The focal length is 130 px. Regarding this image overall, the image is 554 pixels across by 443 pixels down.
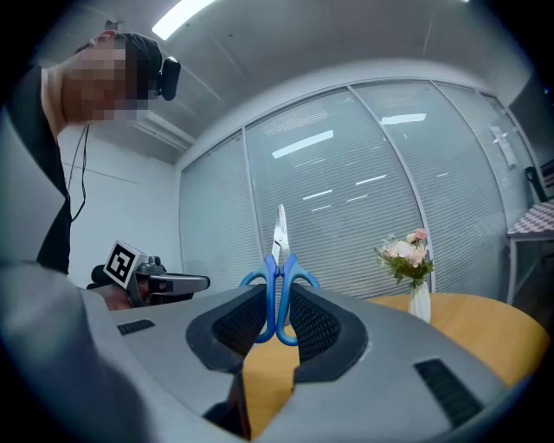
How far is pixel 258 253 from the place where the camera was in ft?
3.12

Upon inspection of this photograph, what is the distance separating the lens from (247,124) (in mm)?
1129

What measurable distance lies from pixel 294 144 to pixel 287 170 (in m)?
0.22

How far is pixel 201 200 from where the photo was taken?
4.202ft

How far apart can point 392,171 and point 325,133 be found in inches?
21.25

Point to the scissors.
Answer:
(280, 246)

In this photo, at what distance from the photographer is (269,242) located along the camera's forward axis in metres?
0.93

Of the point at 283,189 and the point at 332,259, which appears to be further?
the point at 283,189

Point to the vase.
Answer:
(419, 304)

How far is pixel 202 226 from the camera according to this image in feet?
4.03

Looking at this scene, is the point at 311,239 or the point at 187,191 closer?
the point at 311,239

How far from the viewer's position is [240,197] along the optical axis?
3.528ft

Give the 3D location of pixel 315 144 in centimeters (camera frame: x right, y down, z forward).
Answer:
(28.2, -56.3, 86.5)

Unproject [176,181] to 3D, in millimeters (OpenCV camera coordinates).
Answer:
(-1443, -570, 1556)

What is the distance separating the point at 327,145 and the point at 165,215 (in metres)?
1.97

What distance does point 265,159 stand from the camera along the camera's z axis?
102.0 centimetres

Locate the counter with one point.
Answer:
[473,323]

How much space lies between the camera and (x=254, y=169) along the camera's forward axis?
41.28 inches

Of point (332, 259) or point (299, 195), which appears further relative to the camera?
point (299, 195)

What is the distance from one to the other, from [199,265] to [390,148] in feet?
6.24
